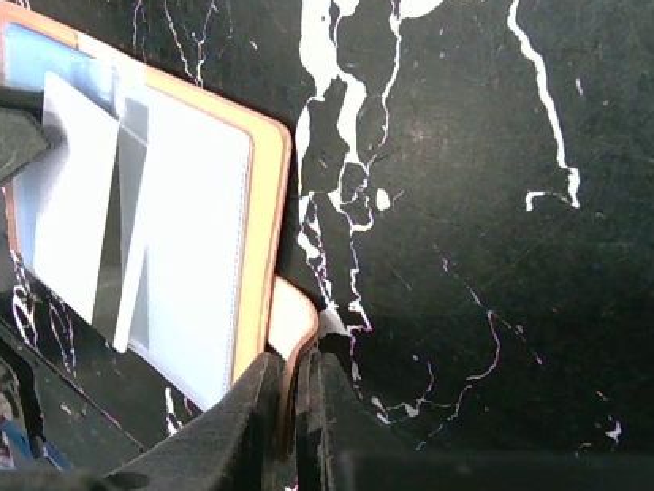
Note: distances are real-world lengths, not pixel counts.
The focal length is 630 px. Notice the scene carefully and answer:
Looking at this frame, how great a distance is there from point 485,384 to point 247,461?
0.208 ft

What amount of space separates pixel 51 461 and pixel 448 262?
32.9 cm

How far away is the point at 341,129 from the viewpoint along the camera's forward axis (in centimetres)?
14.3

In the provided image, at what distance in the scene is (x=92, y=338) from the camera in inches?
10.56

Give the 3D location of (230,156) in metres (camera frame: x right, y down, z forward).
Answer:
(-0.025, -0.023, 0.166)

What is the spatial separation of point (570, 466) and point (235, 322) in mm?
149

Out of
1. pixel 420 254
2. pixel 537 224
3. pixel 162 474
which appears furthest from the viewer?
pixel 420 254

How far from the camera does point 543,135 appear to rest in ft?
0.365

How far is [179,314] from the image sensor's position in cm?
19.4

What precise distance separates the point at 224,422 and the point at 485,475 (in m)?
0.072

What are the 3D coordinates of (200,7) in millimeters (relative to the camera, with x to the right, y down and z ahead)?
(-33, -61, 165)

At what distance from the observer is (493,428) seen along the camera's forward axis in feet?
0.439

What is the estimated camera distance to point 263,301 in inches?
6.56

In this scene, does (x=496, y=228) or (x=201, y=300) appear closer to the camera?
(x=496, y=228)

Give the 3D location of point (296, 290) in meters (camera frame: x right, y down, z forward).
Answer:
(-0.008, 0.012, 0.163)

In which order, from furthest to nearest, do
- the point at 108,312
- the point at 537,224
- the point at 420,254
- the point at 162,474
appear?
the point at 108,312, the point at 420,254, the point at 537,224, the point at 162,474

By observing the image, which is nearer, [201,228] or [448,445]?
[448,445]

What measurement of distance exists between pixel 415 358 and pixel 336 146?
0.052 metres

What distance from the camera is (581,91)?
105mm

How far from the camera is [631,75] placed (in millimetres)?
99

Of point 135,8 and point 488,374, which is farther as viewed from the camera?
point 135,8

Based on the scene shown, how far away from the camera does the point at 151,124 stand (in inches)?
7.44

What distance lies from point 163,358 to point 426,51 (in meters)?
0.135
